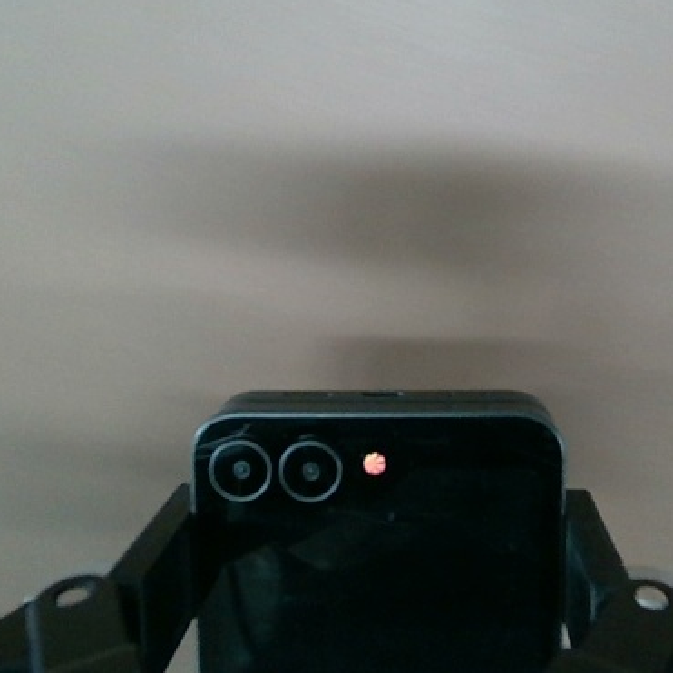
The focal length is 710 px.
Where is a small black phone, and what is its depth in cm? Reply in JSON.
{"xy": [383, 525], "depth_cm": 13.2}
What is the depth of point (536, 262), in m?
0.217
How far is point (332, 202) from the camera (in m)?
0.214
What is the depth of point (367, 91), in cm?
20.6
